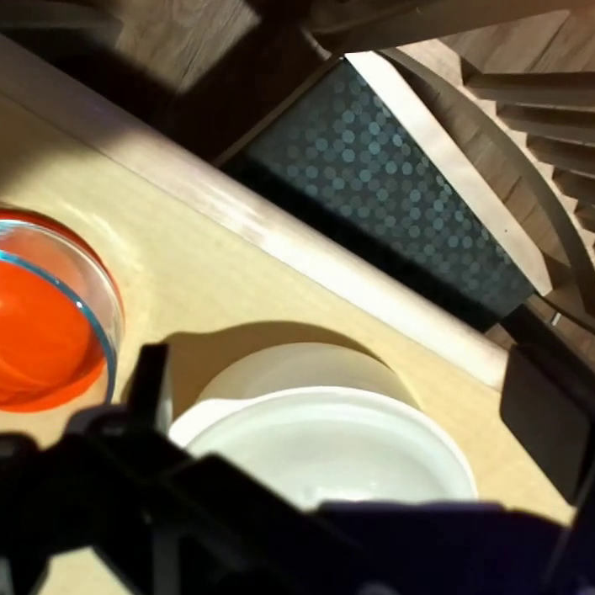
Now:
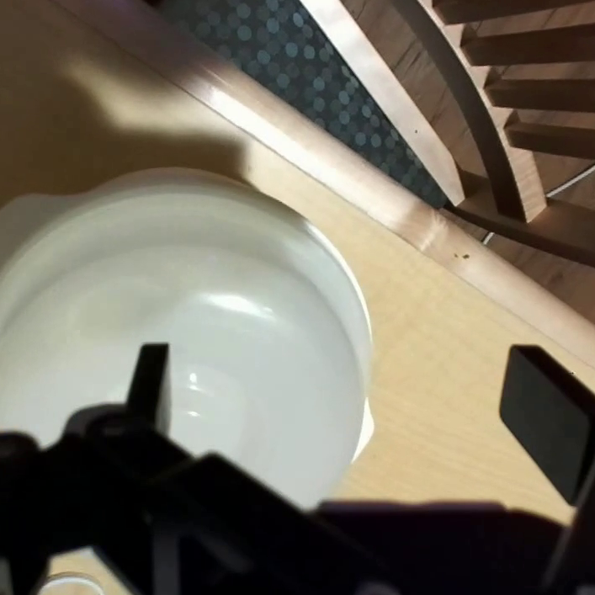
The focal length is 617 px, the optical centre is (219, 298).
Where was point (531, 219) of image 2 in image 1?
out of view
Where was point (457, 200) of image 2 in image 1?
[544, 291]
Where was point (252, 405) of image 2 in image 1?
hidden
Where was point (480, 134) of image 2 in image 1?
[570, 246]
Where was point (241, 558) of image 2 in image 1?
on the gripper
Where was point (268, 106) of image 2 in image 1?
[387, 291]
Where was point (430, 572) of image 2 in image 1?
on the gripper
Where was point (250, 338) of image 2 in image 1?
hidden
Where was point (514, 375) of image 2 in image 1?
on the gripper
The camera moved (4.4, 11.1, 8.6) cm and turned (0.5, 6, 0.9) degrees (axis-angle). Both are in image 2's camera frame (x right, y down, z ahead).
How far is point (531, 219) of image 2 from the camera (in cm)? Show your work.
Match in image 1: out of view, so can't triangulate
Depth by eye: about 64.4 cm
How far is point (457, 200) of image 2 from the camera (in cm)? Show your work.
Match in image 1: (544, 291)
Lens distortion: small
With the camera's turn undone = (544, 291) rotated by (-0.5, -6, -0.9) degrees = (465, 292)
Shift in y = 292 - 200 = 92 px
Pixels from centre = 292 - 298 = -6 px
Depth = (focal length * move down - pixels from centre * move ahead) / shift = (617 * 11.1 - (-6) * 8.6) / 92 = (6848.7 - (-51.6)) / 92 = 6900.3 / 92 = 75.0 cm
